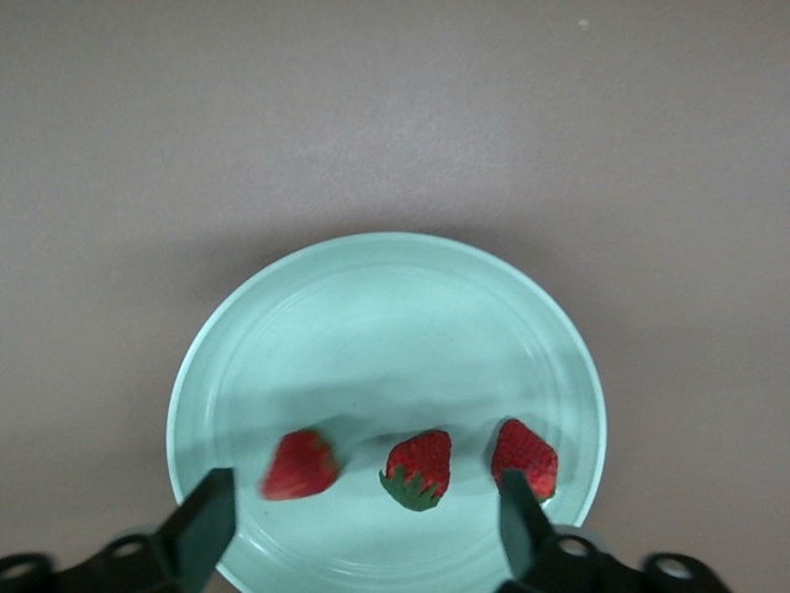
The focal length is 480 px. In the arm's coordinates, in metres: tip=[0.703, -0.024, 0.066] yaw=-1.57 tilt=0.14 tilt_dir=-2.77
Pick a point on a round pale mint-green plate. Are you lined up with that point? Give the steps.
Round pale mint-green plate: at (377, 339)
Going straight down, the gripper lands at: (370, 399)
Error right in the image: about 0.004 m
Error up in the image: about 0.031 m
Image right, in the arm's axes = (cos(yaw), sin(yaw)) = (cos(-1.57), sin(-1.57)) = (0.001, -1.000)
Image up, in the arm's axes = (-sin(yaw), cos(yaw)) = (1.000, 0.001)
Move = error right * image right + error up * image up = 0.004 * (0.001, -1.000) + 0.031 * (1.000, 0.001) = (0.031, -0.004) m
New position = tip + move = (0.703, -0.024) + (0.031, -0.004) = (0.734, -0.028) m
Length of the move = sqrt(0.031^2 + (-0.004)^2) = 0.031 m
Lined up (within 0.02 m)? 0.031 >= 0.02, so no
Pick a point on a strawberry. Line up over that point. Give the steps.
Strawberry: at (415, 481)
Going straight down, the gripper lands at: (370, 399)
Error right in the image: about 0.019 m
Error up in the image: about -0.027 m
Image right, in the arm's axes = (cos(yaw), sin(yaw)) = (cos(-1.57), sin(-1.57)) = (0.001, -1.000)
Image up, in the arm's axes = (-sin(yaw), cos(yaw)) = (1.000, 0.001)
Move = error right * image right + error up * image up = 0.019 * (0.001, -1.000) + (-0.027) * (1.000, 0.001) = (-0.027, -0.019) m
New position = tip + move = (0.703, -0.024) + (-0.027, -0.019) = (0.676, -0.043) m
Length of the move = sqrt((-0.027)^2 + (-0.019)^2) = 0.033 m
Already lined up (within 0.02 m)? 0.033 >= 0.02, so no
